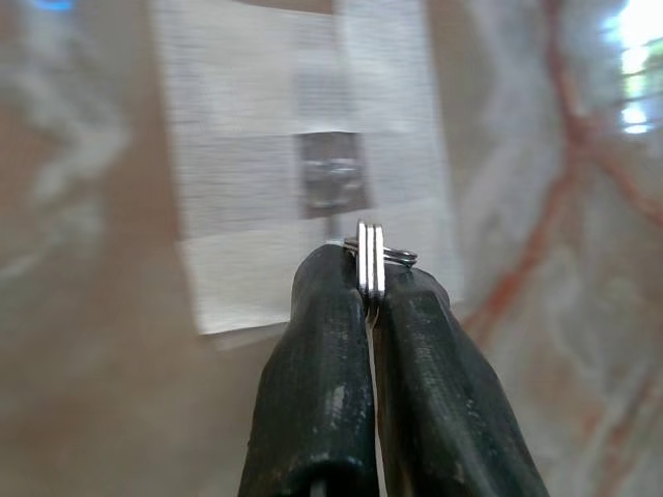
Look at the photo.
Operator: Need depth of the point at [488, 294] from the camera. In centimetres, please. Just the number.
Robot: 17.6
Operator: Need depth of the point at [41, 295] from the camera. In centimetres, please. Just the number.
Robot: 10.1
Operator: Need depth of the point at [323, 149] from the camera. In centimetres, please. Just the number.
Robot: 13.1
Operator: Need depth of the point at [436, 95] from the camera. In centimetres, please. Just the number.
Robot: 15.0
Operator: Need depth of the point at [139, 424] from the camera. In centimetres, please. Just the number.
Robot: 11.5
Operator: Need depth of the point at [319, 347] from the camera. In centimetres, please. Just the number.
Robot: 6.2
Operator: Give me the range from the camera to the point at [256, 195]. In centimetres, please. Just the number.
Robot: 12.2
